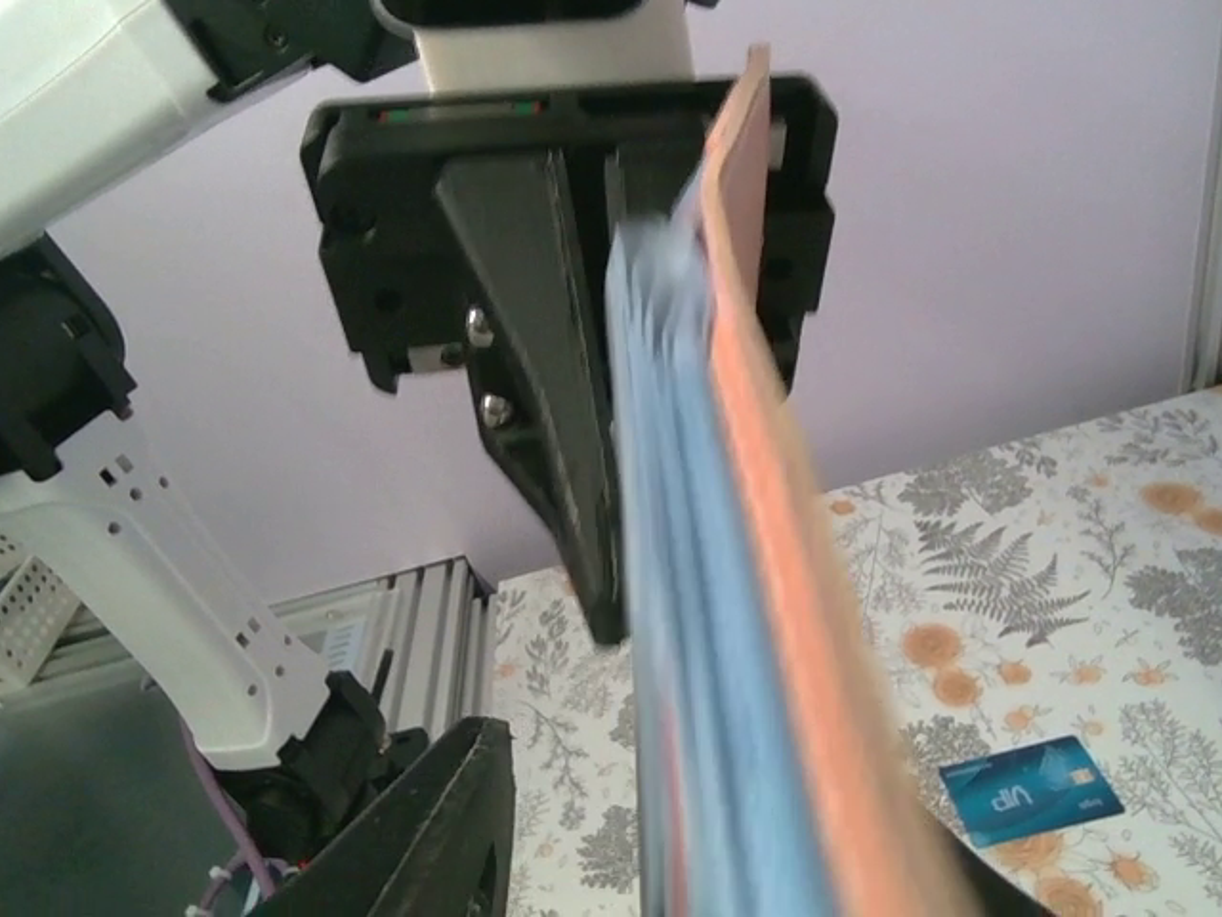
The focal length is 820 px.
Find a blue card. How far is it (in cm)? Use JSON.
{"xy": [1024, 791], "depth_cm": 47.1}
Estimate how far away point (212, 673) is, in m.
0.408
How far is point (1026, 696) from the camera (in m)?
0.522
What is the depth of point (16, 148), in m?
0.259
